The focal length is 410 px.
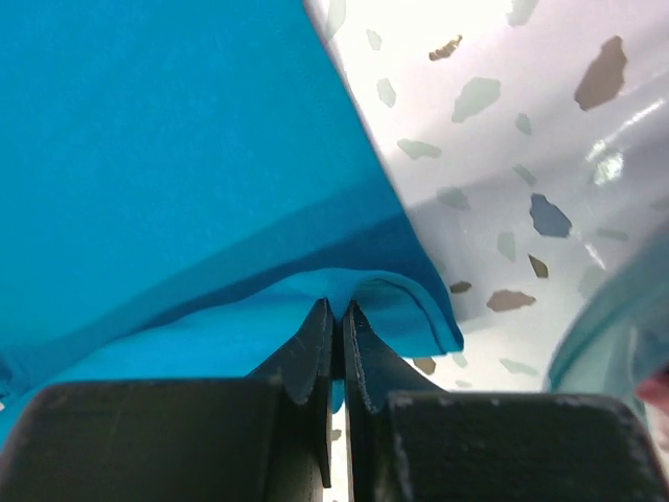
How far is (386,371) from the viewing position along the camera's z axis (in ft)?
0.266

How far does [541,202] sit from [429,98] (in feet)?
0.200

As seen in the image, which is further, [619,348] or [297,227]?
[297,227]

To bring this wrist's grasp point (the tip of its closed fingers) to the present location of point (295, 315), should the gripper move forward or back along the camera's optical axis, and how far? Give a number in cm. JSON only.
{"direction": "forward", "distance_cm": 6.2}

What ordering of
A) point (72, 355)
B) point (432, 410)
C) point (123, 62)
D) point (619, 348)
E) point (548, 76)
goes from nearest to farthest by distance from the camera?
1. point (432, 410)
2. point (548, 76)
3. point (619, 348)
4. point (123, 62)
5. point (72, 355)

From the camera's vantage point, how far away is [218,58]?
0.188m

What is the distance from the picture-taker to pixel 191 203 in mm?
240

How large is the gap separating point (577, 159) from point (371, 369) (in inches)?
4.80

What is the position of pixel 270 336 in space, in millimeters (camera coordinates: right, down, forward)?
(-40, 43, 225)

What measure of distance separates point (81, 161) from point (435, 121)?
0.742 feet

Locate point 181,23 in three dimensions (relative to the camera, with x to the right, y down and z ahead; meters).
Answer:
(-0.074, -0.108, 0.187)

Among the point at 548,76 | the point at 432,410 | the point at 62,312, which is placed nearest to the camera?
the point at 432,410

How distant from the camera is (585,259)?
0.167 m

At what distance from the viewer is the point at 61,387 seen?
3.4 centimetres

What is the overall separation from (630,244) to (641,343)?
0.039 metres

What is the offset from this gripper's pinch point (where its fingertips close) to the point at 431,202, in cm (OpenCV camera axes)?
(4.0, -4.2, 3.3)

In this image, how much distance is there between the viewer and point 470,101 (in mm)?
157

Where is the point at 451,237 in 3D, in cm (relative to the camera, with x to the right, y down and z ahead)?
(4.9, -0.9, 18.6)

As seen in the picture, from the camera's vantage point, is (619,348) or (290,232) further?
(290,232)

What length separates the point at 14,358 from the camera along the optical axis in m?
0.467

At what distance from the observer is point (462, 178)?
0.172 metres

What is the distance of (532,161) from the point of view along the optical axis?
158 mm

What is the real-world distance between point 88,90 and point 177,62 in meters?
0.071

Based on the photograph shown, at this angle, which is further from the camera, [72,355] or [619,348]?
[72,355]

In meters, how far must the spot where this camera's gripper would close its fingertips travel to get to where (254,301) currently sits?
0.108

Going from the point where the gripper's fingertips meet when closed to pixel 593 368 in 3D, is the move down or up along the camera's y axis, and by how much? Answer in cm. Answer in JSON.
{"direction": "down", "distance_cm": 3.0}

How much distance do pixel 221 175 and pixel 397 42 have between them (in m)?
0.115
